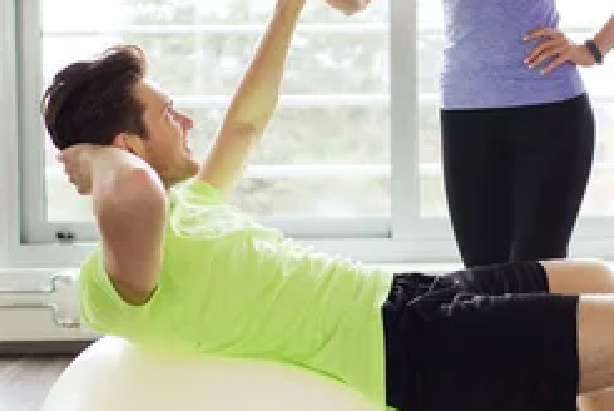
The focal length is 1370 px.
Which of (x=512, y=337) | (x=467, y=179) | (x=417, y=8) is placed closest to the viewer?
(x=512, y=337)

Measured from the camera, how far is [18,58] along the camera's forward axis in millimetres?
4319

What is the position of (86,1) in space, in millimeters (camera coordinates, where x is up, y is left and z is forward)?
(648, 696, 4394)

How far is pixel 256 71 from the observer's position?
82.6 inches

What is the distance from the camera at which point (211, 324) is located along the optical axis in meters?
1.76

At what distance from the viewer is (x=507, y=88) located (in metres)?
2.38

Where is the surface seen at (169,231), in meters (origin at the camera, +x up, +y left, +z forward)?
(-0.03, 0.17, 1.77)

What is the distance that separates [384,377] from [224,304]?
0.75 feet

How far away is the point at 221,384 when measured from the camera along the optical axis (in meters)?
1.75

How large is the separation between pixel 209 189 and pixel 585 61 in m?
0.82

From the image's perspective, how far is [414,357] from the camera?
1767mm

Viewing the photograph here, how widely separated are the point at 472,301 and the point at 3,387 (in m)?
2.30

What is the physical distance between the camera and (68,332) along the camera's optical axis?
427 cm

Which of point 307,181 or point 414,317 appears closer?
point 414,317

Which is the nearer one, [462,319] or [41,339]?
[462,319]

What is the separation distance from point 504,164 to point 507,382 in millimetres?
765

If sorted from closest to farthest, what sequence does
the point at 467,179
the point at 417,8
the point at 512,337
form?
the point at 512,337, the point at 467,179, the point at 417,8

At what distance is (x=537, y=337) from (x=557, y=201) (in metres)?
0.67

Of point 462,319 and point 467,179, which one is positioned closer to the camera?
point 462,319

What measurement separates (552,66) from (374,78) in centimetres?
206

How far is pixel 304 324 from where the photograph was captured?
1790mm

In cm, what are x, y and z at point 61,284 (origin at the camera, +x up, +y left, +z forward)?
(-23, 73, 416)

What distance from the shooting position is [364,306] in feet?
5.93
